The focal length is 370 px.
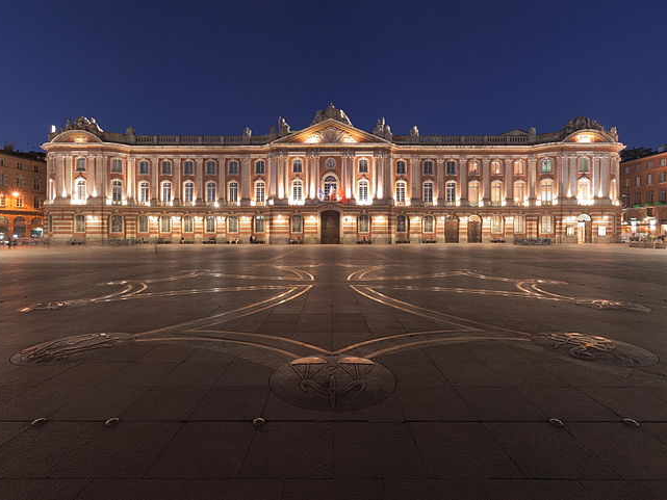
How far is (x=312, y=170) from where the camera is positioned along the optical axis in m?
51.1

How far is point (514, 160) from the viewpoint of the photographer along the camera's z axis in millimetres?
53112

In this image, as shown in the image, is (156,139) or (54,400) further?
(156,139)

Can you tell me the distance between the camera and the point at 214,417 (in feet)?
11.7

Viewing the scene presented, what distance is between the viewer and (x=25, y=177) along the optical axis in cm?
6484

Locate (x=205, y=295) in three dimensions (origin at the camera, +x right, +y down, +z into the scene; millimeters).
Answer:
(-3560, 1269, 10327)

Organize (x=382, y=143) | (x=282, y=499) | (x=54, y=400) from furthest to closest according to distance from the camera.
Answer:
(x=382, y=143) → (x=54, y=400) → (x=282, y=499)

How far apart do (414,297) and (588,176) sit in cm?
5513

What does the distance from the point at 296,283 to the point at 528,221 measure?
50.2 metres

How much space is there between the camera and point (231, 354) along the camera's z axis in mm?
5413

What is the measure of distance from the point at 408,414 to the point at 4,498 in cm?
315

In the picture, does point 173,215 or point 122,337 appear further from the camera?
point 173,215

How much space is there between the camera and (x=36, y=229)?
6223 centimetres

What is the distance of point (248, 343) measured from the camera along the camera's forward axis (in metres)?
5.93

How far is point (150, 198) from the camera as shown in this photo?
176ft

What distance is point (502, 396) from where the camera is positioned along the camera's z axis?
403cm

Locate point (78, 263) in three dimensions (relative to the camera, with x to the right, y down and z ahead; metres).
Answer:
(-14.49, 0.76, 21.14)

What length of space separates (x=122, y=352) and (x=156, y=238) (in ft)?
173

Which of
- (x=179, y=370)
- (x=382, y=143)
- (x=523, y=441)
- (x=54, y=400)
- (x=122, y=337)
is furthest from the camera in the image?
(x=382, y=143)

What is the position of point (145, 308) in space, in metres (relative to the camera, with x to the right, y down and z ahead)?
(-4.39, 1.36, 8.67)

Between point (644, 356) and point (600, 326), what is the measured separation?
170cm

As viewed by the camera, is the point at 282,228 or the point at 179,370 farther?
the point at 282,228

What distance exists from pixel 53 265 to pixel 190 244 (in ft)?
105
